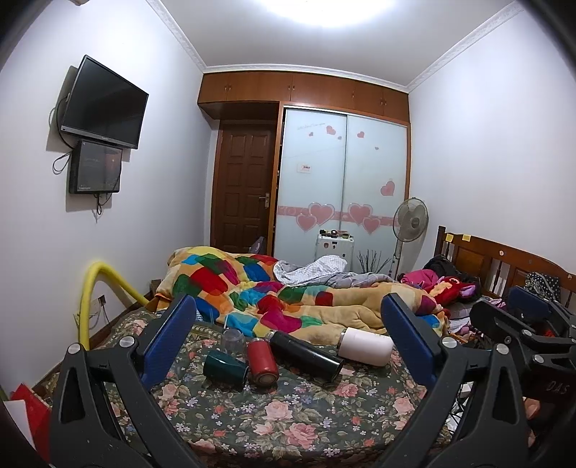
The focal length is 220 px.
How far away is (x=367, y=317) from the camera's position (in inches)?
32.39

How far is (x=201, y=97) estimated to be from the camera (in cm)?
217.5

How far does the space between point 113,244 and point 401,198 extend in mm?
2834

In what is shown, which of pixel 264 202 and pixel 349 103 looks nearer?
pixel 349 103

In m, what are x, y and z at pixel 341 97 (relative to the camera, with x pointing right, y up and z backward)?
(0.610, 1.555, -2.165)

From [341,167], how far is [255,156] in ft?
4.108

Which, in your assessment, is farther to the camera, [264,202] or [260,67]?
[264,202]

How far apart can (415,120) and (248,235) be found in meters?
2.661

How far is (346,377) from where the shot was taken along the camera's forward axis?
0.438 meters

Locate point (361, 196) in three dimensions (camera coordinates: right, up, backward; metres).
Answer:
(0.812, 0.397, -2.351)

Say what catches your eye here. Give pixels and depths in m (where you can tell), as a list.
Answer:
- floral bedspread (288, 413): 0.333 m
- patchwork quilt (252, 288): 1.114 m
- wardrobe (342, 173): 2.329 m
- small clear cup (231, 339)
- white bottle (366, 345): 0.468 m
- brown door (244, 186): 2.978 m

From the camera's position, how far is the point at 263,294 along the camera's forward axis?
3.373 ft

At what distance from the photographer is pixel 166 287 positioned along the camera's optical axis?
3.016 ft

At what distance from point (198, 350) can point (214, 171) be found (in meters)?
2.831

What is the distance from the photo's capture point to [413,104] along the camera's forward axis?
202.9cm

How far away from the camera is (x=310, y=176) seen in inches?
92.47

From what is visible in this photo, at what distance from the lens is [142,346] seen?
0.065m

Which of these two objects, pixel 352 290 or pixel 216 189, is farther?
pixel 216 189
